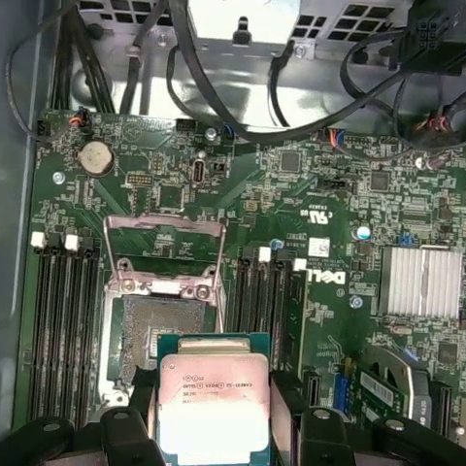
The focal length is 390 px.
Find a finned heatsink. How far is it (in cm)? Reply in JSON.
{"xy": [421, 282], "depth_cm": 23.4}
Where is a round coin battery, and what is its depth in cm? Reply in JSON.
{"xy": [94, 156], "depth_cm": 24.1}
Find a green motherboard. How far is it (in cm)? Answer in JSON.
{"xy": [175, 194], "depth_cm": 24.7}
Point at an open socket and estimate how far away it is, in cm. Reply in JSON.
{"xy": [147, 335], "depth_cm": 24.0}
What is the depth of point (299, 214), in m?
0.25
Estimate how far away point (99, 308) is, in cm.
24.4
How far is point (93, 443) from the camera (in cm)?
10.1
